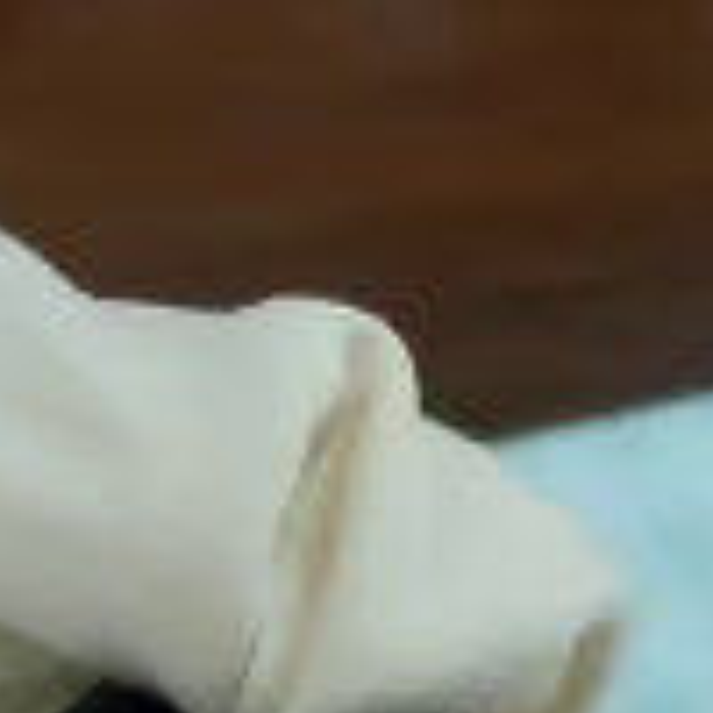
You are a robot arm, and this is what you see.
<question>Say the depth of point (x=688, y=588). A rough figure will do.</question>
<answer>30 inches</answer>
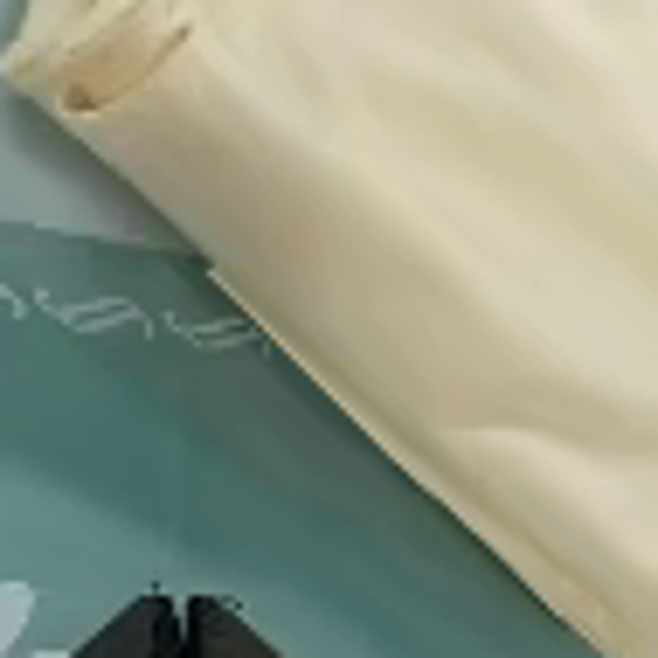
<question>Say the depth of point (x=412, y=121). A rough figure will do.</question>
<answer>16 inches</answer>
